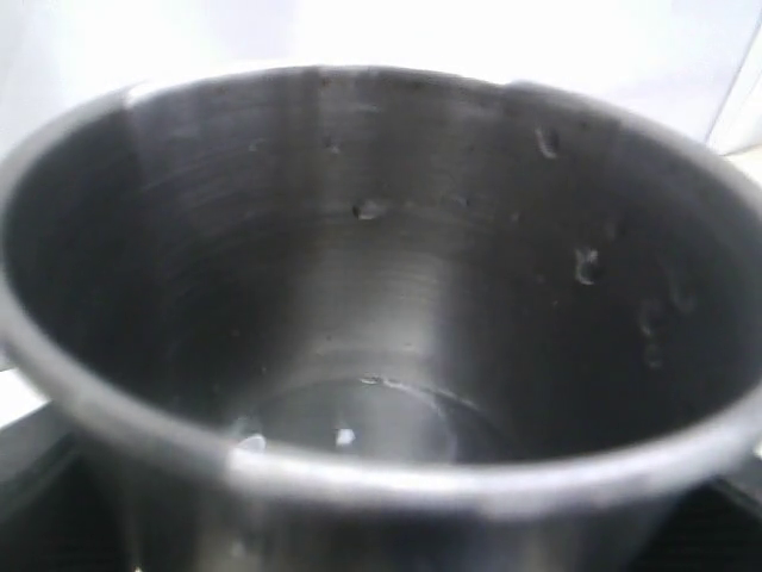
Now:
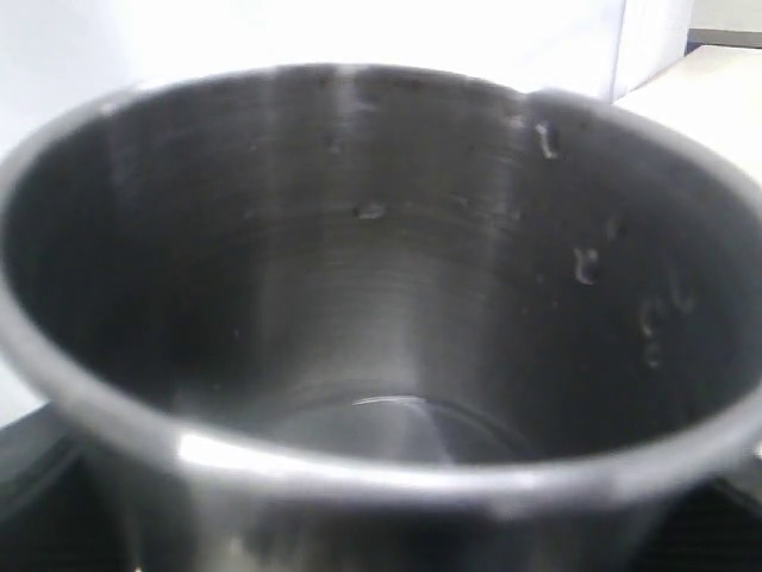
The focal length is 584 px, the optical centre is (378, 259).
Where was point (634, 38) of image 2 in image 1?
[737, 106]
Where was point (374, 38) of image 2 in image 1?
[510, 30]
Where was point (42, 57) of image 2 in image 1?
out of view
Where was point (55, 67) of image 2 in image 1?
out of view
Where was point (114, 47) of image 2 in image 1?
out of view
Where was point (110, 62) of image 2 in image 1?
out of view
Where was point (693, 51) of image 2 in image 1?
out of view
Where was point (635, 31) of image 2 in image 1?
[740, 100]
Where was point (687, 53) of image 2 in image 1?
out of view
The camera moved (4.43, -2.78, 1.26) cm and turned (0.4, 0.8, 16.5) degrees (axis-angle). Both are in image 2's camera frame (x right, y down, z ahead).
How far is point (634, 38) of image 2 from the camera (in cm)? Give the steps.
Match in image 1: (737, 106)
Lens distortion: small
With the camera's turn undone = (737, 106) rotated by (-0.4, -0.8, -16.5) degrees = (668, 18)
Disparity in x = 668 - 634 = 34 px
Pixels from centre = 668 - 378 = 290 px
Depth = (focal length * move right - pixels from centre * move ahead) / disparity = (584 * 4.43 - 290 * 1.26) / 34 = (2587.12 - 365.4) / 34 = 2221.72 / 34 = 65.3 cm
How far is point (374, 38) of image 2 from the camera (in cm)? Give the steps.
Match in image 1: (510, 30)
Lens distortion: small
With the camera's turn undone = (510, 30) rotated by (-0.4, -0.8, -16.5) degrees = (432, 8)
Disparity in x = 432 - 374 = 58 px
Pixels from centre = 432 - 378 = 54 px
Depth = (focal length * move right - pixels from centre * move ahead) / disparity = (584 * 4.43 - 54 * 1.26) / 58 = (2587.12 - 68.04) / 58 = 2519.08 / 58 = 43.4 cm
